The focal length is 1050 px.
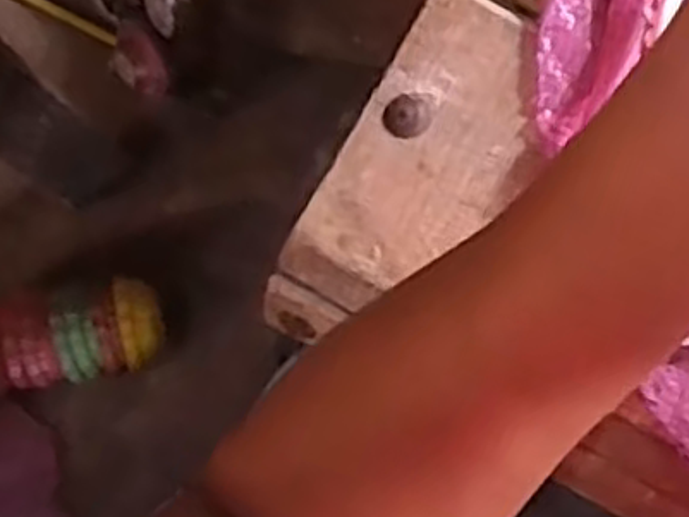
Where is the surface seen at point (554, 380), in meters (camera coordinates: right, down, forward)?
(0.056, 0.032, 0.274)

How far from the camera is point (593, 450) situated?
1.315 ft

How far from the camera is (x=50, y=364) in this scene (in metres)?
0.700

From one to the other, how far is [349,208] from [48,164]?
0.369m

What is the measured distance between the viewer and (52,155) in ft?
2.364

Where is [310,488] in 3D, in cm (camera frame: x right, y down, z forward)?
(-0.8, 6.5, 30.0)

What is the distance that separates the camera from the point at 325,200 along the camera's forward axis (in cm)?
41.1

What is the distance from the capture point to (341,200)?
40.9cm

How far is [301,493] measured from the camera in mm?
301

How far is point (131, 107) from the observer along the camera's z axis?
77.5 centimetres

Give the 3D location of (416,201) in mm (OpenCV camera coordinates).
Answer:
(29, -22, 407)

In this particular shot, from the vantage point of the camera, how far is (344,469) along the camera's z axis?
0.964 feet

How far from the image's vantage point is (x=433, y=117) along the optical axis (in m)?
0.414
